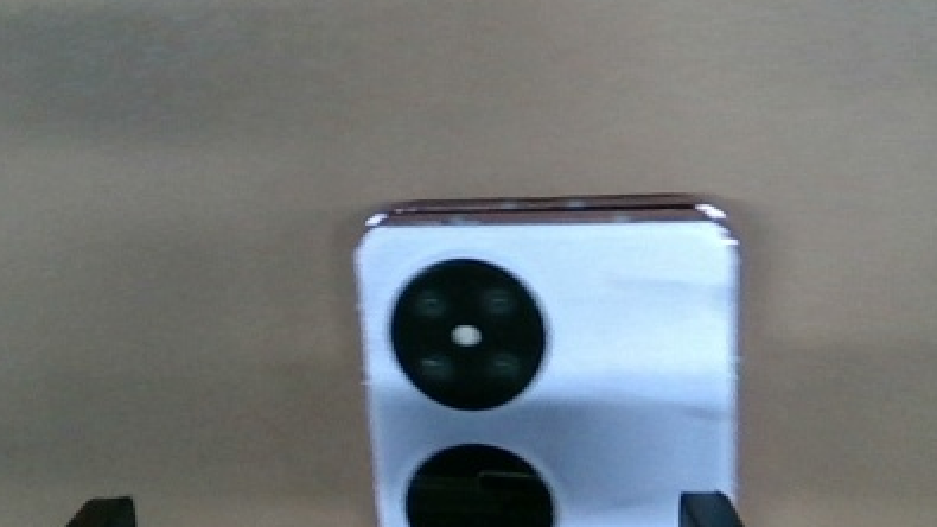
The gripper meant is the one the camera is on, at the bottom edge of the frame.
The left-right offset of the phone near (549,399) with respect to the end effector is 3 centimetres right.
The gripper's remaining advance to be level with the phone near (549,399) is 2 centimetres.
